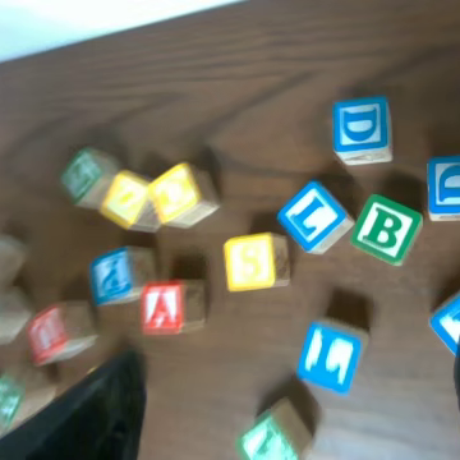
nearer jaws the yellow cube @ column 128, row 210 vs the green block @ column 389, row 222 ... The green block
distance, fingertips to the pale yellow-faced cube @ column 256, row 253 ... 15.3 centimetres
